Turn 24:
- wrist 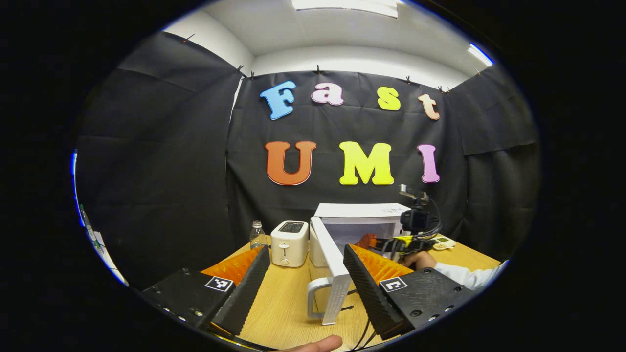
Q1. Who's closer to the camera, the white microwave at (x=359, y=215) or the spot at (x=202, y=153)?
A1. The white microwave at (x=359, y=215) is closer to the camera.

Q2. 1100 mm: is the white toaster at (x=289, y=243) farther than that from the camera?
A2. nope

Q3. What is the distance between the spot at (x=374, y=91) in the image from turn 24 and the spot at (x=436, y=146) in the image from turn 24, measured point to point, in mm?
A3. Estimated: 639 mm.

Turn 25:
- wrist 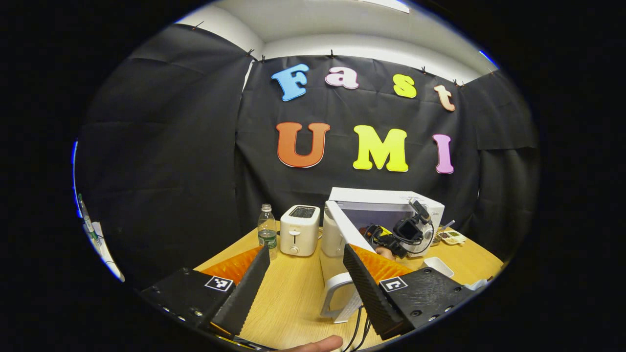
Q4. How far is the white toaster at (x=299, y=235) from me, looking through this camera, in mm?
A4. That's 456 mm.

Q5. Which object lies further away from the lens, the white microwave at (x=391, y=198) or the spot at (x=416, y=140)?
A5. The spot at (x=416, y=140).

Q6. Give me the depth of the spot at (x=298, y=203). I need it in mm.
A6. Looks like 849 mm.

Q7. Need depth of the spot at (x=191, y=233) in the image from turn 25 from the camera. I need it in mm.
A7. Somewhere near 584 mm.

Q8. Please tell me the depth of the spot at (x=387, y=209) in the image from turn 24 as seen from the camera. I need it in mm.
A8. Somewhere near 549 mm.

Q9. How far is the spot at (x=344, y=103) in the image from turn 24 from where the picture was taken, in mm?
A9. Around 924 mm.

